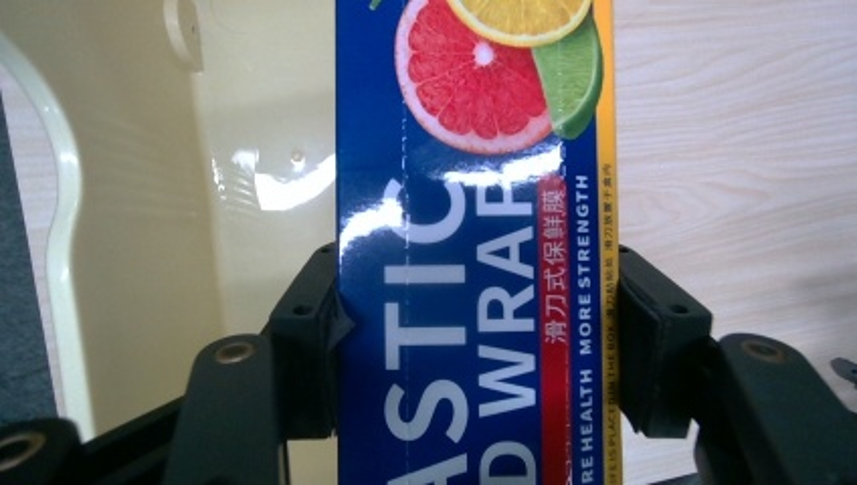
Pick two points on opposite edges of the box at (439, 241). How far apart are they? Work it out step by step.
Physical size ≈ 5.2 cm
Edge pixels: (339, 243), (614, 239)
Size in pixels = √((614 − 339)² + (243 − 239)²) = 275 px
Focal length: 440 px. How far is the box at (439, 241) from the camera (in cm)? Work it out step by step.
Distance from the camera = focal length × physical size / size in pixels = 440 × 5.2 / 275 = 8.3 cm
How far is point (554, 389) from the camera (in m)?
0.08
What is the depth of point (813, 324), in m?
0.41
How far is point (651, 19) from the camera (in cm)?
37.7
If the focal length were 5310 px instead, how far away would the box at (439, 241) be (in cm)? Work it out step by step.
Distance from the camera = focal length × physical size / size in pixels = 5310 × 5.2 / 275 = 100.4 cm
